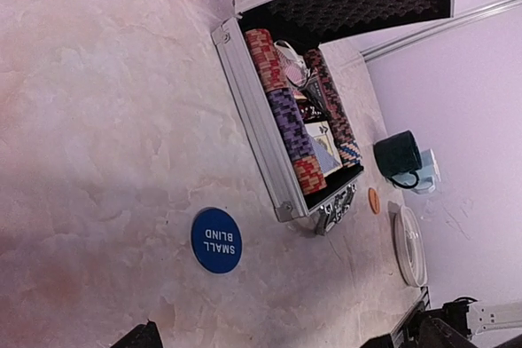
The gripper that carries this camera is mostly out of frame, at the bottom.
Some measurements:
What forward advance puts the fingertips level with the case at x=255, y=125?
~9 in
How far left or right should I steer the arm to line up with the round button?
Left 2 in
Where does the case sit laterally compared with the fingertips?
Left 1 in
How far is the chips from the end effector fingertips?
~9 in
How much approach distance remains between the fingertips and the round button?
~5 in
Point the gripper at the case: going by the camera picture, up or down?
Up
